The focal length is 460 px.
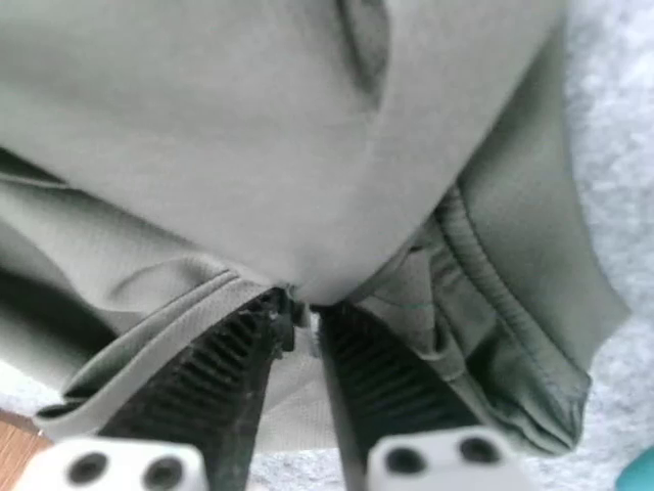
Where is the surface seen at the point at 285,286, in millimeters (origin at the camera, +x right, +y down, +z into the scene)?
(-9, 12, 121)

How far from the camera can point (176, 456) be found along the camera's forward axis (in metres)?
0.074

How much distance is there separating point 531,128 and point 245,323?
0.075 m

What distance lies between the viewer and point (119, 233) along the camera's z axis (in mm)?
115

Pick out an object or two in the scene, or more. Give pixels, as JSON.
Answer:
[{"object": "olive shirt", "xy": [257, 134]}]

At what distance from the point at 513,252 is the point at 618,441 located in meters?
0.096

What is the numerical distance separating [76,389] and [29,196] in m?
0.063

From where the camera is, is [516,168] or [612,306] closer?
[516,168]

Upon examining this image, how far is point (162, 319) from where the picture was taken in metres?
0.131

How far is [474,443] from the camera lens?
7.8cm

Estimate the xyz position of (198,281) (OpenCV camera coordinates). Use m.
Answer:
(-0.034, 0.011, 0.127)

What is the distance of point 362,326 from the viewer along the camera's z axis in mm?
113

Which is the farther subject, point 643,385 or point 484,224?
point 643,385

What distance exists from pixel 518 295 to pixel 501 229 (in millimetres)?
20

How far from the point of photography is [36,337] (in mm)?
141

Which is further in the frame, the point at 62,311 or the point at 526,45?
the point at 62,311

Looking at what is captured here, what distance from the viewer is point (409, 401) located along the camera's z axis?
9.0 cm

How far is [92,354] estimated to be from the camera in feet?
0.478
